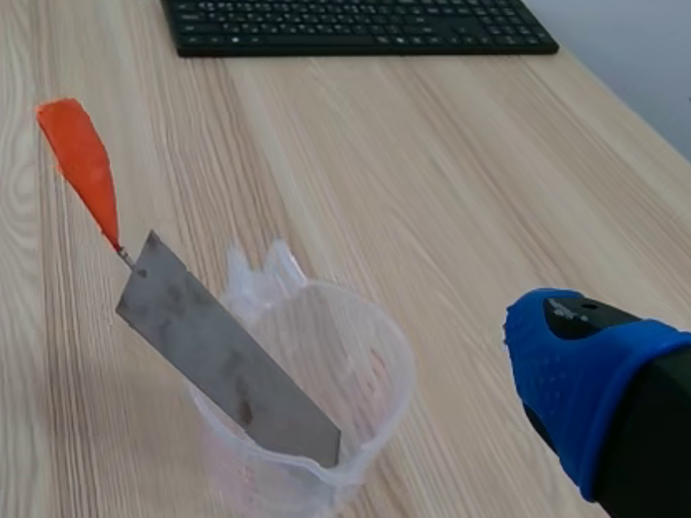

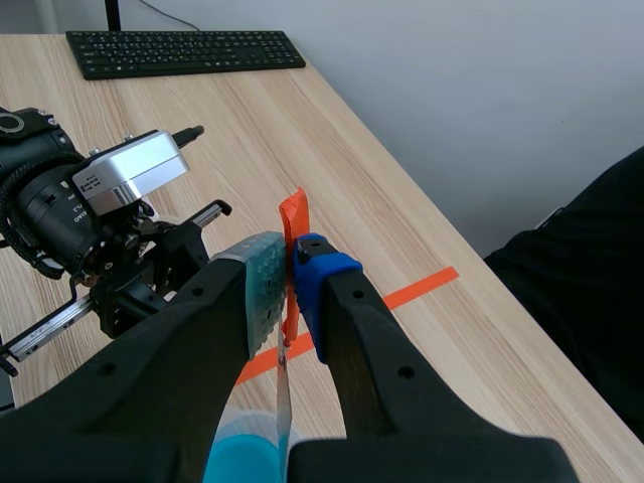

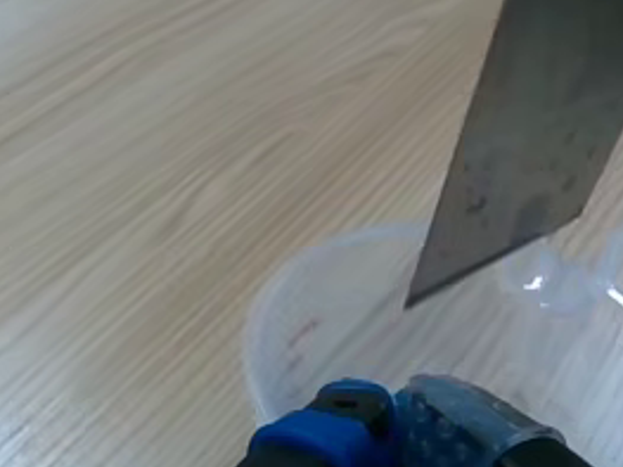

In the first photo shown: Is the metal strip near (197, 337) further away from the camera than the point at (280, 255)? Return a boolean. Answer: false
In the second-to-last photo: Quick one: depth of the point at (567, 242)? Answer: 77.0 centimetres
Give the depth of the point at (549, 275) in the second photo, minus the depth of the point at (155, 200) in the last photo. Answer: 40.8 centimetres
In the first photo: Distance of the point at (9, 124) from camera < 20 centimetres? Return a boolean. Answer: false
